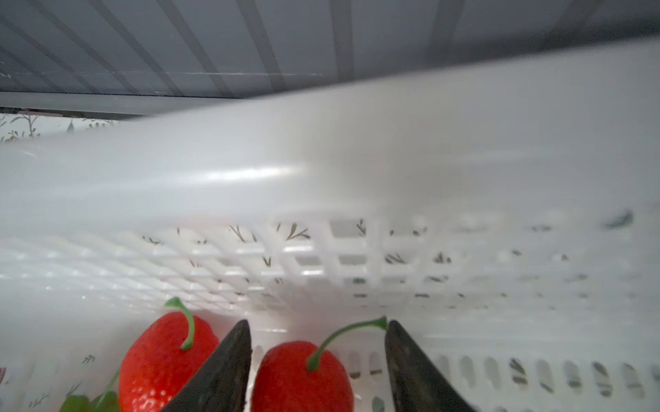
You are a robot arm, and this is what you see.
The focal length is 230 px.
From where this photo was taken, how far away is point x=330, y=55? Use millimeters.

150

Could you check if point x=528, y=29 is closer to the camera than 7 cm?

No

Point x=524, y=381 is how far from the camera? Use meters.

0.093

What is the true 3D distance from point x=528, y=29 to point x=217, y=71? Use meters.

0.198

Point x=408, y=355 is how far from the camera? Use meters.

0.075

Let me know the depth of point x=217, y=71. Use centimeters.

18.4

